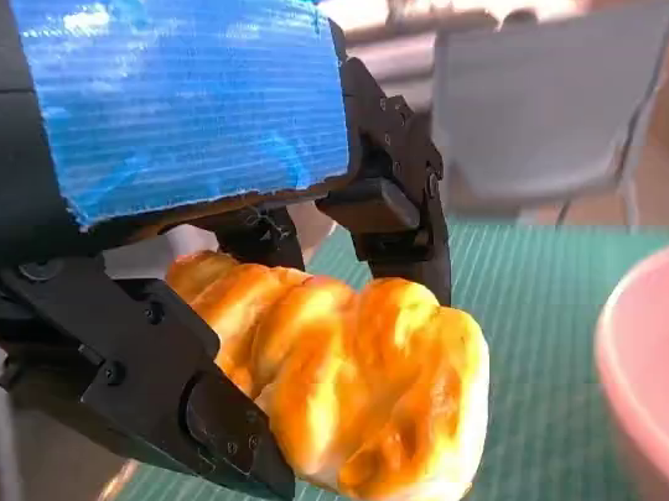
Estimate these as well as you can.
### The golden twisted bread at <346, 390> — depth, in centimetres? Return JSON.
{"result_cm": 10.8}

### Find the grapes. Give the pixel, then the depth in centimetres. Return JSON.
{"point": null, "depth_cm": null}

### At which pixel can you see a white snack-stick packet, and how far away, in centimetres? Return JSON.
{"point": null, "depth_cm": null}

